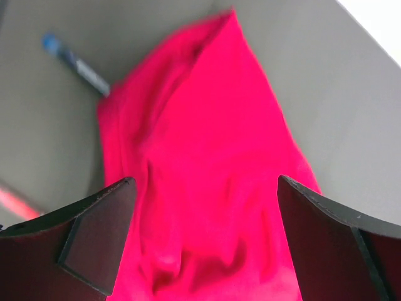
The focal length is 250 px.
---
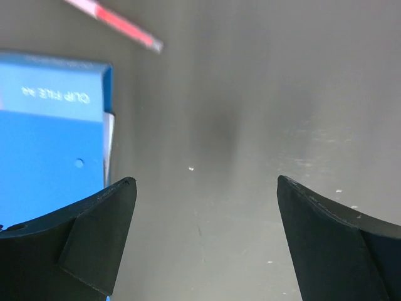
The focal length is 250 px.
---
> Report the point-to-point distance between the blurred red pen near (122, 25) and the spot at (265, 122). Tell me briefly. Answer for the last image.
Looks like 133 millimetres.
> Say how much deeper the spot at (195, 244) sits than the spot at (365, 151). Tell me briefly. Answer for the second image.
About 37 millimetres further away.
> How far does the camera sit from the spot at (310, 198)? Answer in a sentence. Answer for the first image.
It's roughly 105 millimetres from the lens.
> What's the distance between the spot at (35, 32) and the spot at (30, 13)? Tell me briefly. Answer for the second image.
roughly 14 millimetres
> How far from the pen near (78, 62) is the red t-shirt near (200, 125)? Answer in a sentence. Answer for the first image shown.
My estimate is 116 millimetres.
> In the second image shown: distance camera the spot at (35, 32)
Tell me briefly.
About 194 millimetres from the camera.
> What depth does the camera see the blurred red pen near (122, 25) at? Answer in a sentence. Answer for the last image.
The depth is 183 millimetres.
